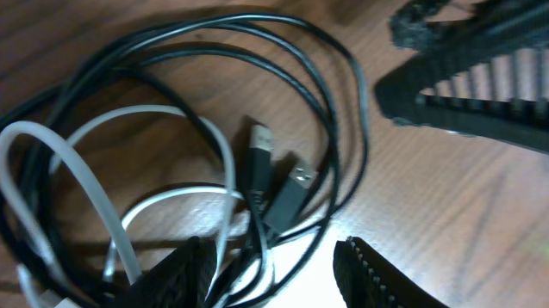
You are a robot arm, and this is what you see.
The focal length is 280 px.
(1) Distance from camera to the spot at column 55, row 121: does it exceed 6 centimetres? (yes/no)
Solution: Yes
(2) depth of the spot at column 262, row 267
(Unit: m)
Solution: Approximately 0.145 metres
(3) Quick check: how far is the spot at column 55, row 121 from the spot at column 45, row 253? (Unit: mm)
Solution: Approximately 54 millimetres
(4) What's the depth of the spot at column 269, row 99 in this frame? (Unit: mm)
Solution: Approximately 151 millimetres
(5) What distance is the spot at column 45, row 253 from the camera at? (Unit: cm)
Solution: Approximately 11.3 centimetres
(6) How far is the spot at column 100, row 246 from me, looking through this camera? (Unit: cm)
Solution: Approximately 13.1 centimetres
